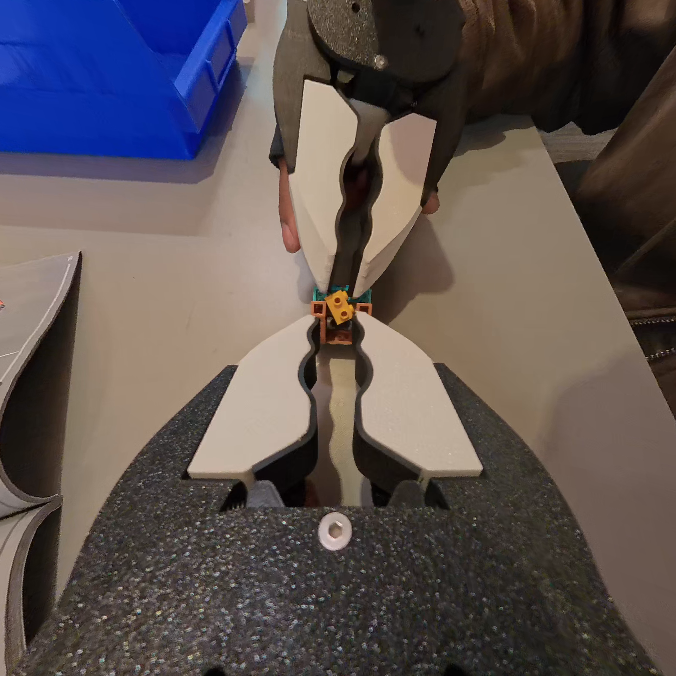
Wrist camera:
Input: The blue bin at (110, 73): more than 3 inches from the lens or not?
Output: Yes
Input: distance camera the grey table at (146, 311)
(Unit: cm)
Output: Close to 19.2 centimetres.
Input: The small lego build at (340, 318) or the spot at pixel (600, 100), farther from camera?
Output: The spot at pixel (600, 100), by depth.
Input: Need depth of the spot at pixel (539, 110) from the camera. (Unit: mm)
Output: Roughly 271 millimetres.
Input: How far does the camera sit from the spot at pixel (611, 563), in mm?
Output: I'd say 134 millimetres.
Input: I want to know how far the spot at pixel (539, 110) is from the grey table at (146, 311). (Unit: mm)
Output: Looks like 388 millimetres.
